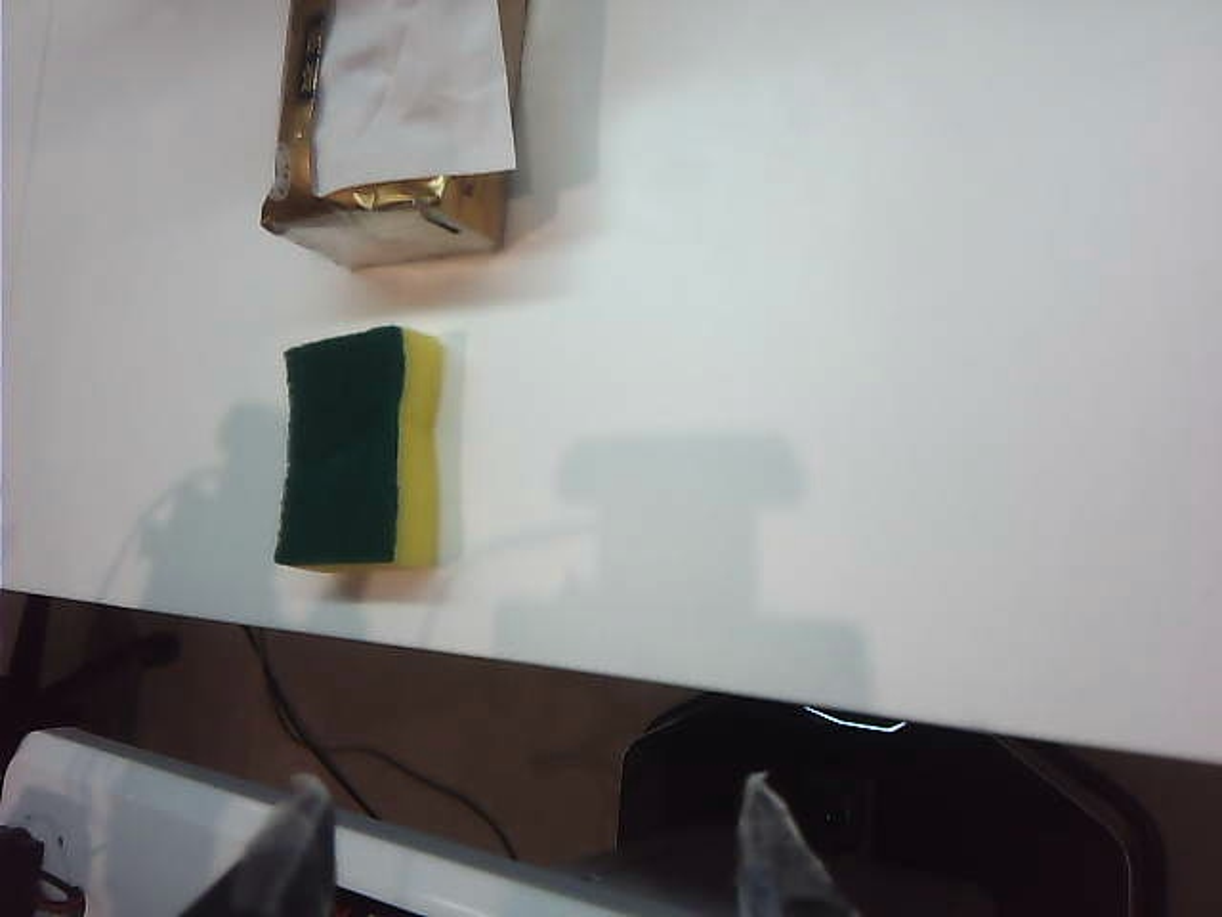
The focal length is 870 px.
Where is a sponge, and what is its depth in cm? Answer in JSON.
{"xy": [363, 451], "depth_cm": 37.1}
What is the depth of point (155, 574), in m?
0.487
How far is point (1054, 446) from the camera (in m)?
0.259
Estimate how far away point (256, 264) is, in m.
0.474
